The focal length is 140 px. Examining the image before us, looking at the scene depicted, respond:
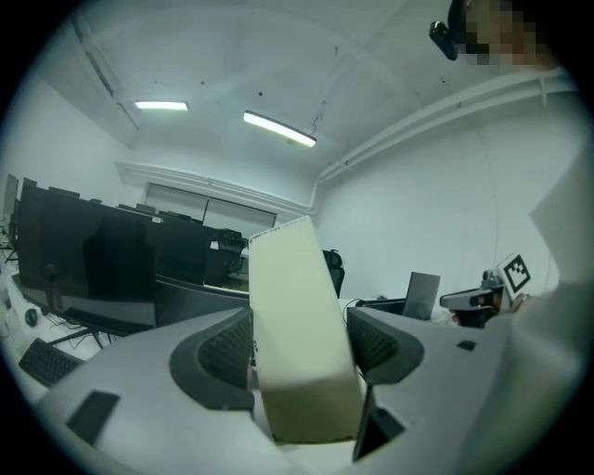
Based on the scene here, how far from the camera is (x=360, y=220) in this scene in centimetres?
223.1

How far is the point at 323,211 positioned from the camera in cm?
345.1

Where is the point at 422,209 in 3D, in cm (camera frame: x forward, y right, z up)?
(128.5, 142.7, 33.6)

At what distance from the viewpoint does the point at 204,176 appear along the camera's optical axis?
2396 millimetres

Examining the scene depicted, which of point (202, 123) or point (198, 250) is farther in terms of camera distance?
point (202, 123)

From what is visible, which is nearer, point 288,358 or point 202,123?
point 288,358

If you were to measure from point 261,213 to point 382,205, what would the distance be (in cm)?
285.9

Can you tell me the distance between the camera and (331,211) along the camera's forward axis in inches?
121.70

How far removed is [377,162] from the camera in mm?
2041

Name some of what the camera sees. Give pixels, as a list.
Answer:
- cream glasses case (295, 306)

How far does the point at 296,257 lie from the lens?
0.10 meters

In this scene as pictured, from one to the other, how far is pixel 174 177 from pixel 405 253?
4500mm

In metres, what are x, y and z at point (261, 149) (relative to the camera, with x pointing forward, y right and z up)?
(3.022, -0.930, 2.170)

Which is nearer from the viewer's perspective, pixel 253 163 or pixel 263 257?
pixel 263 257

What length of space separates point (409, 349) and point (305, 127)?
3.10m

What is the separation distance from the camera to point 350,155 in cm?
211.1

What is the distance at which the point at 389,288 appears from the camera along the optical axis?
1.50m

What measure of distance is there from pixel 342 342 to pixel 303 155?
361.6 centimetres
